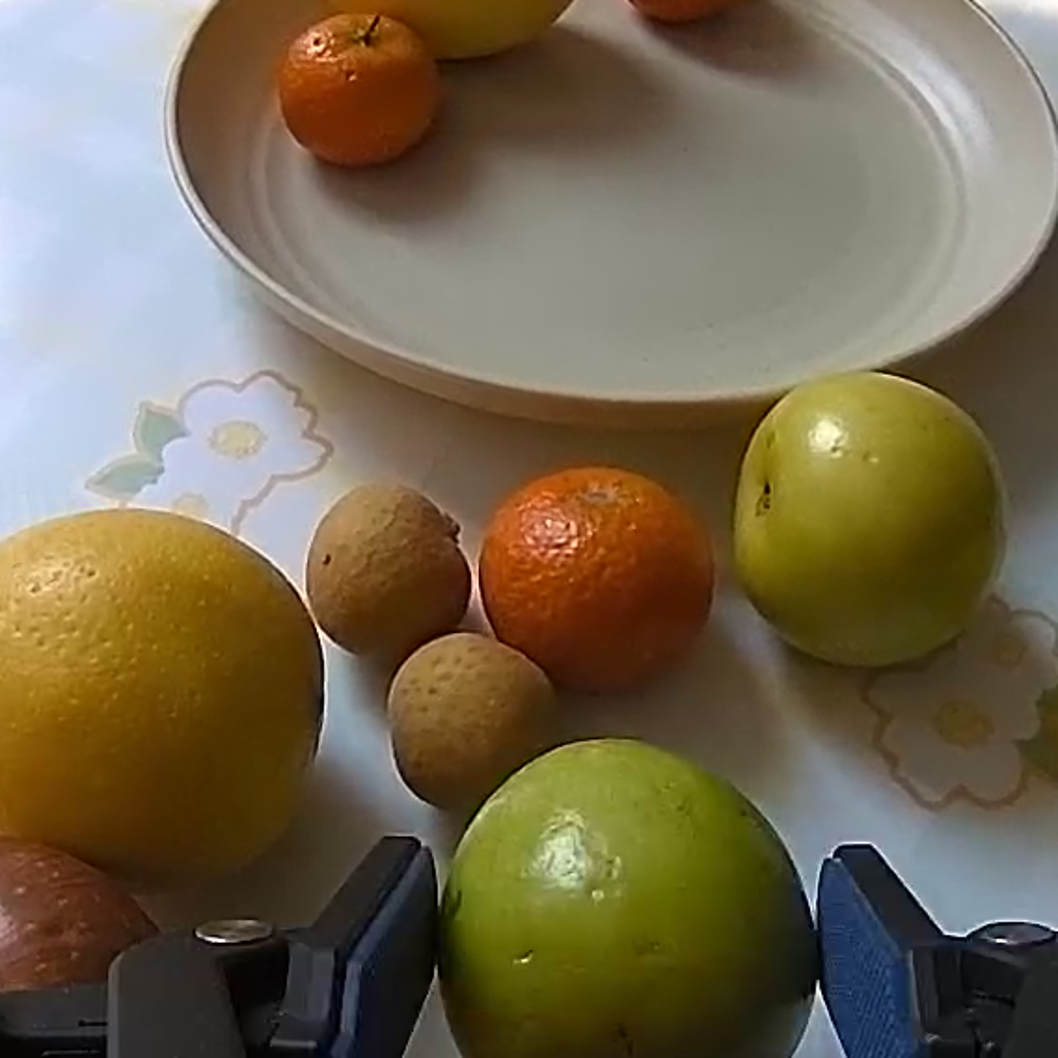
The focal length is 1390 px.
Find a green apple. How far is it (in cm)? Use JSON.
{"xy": [867, 546], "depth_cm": 21.1}
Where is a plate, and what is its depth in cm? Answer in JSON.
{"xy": [628, 226], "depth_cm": 29.6}
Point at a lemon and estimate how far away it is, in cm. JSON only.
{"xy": [122, 673], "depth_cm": 16.9}
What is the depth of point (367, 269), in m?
0.28
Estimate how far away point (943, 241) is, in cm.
29.6
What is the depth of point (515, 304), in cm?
27.9
